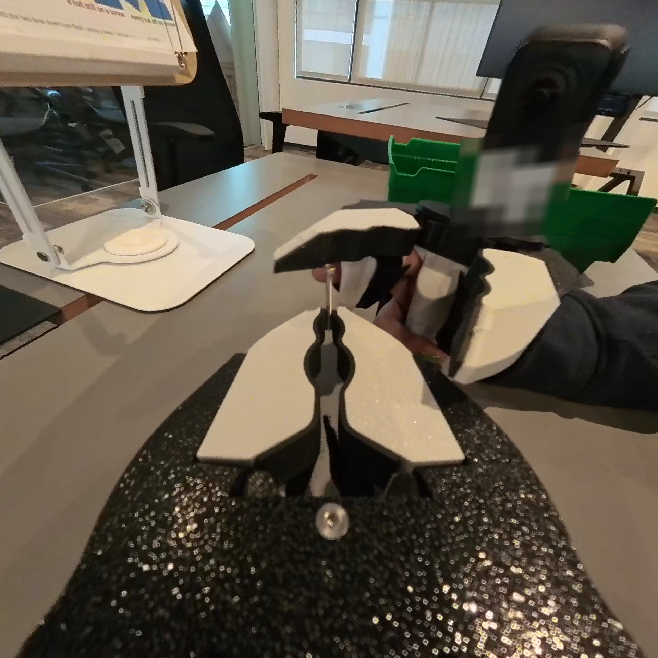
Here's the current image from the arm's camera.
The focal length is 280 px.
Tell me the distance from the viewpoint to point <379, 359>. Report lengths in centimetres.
9.4 cm
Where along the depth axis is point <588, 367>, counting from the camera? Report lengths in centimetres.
19.9 cm
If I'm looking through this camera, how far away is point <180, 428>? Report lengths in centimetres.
7.0 cm
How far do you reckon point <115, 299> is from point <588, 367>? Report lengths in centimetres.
38.6 cm
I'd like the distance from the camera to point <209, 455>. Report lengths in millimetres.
64 mm
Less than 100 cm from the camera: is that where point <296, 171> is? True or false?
true
